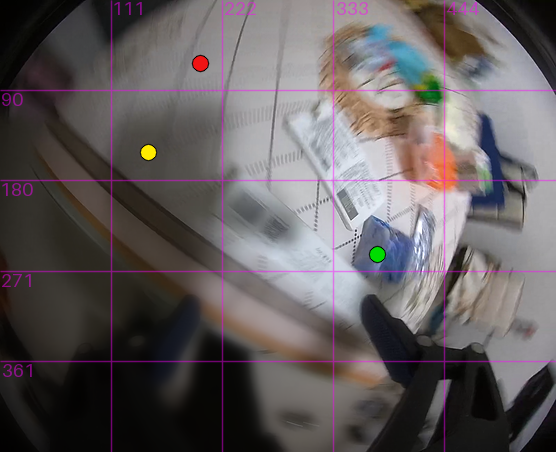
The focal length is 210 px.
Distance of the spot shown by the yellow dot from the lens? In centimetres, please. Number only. 20.2
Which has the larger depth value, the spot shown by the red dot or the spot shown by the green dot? spot shown by the green dot
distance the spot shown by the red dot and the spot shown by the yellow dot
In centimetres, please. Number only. 14.5
